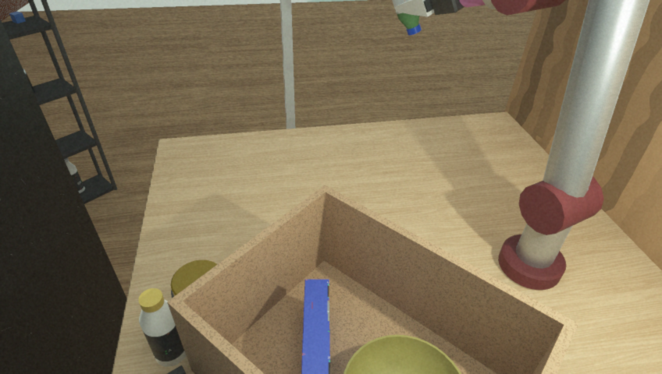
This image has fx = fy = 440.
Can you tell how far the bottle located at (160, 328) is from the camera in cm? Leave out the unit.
58.8

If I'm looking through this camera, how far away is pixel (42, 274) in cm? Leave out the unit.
94.5

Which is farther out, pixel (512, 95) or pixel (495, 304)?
pixel (512, 95)

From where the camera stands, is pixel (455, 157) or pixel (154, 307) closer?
pixel (154, 307)

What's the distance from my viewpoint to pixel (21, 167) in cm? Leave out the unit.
90.5

